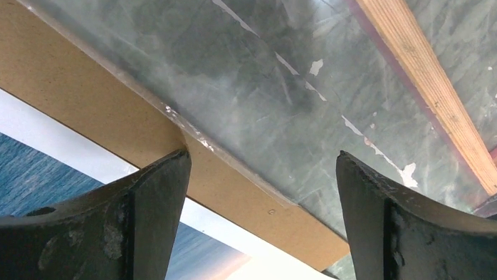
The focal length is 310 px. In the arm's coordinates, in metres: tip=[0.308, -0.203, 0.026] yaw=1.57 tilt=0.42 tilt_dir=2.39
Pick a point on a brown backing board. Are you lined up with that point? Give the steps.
Brown backing board: pixel (26, 58)
Where the gripper would land: (253, 135)
Offset right in the picture: about -0.083 m
Offset up in the picture: about 0.055 m
Picture right, in the arm's axes = (cos(yaw), sin(yaw)) = (cos(1.57), sin(1.57)) = (0.001, 1.000)
Picture up, in the arm's axes = (-sin(yaw), cos(yaw)) = (-1.000, 0.001)
Move = offset right * picture right + offset up * picture up = -0.083 * (0.001, 1.000) + 0.055 * (-1.000, 0.001) = (-0.055, -0.083) m
Target = tip + move = (0.308, -0.203) + (-0.055, -0.083) = (0.253, -0.286) m
Length of the move = sqrt((-0.055)^2 + (-0.083)^2) = 0.100 m
Lined up (within 0.02 m)? 0.100 >= 0.02, so no
